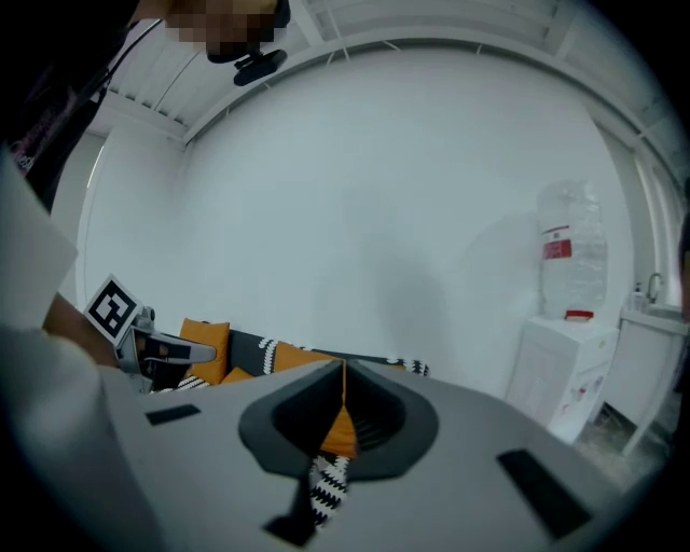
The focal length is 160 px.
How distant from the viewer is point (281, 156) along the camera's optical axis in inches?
30.03

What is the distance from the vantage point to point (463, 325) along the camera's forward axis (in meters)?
0.536

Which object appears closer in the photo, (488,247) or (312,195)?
(488,247)

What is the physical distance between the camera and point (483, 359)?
1.653 feet

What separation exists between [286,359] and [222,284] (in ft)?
2.378

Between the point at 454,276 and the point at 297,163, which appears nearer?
the point at 454,276

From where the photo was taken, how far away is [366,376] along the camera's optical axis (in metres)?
0.081

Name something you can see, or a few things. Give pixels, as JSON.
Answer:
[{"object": "large water bottle", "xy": [570, 265]}]

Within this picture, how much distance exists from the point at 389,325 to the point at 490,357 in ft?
1.494

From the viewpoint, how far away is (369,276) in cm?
64.5

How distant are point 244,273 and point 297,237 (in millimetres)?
413

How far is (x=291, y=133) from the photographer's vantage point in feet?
2.442

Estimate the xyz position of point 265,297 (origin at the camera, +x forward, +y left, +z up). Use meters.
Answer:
(0.805, 0.431, -0.104)

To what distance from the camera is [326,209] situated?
0.691m

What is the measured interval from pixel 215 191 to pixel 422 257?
58.35 inches

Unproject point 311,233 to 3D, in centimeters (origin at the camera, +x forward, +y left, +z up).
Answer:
(71.5, 16.3, 20.1)

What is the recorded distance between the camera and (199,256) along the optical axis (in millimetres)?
1020
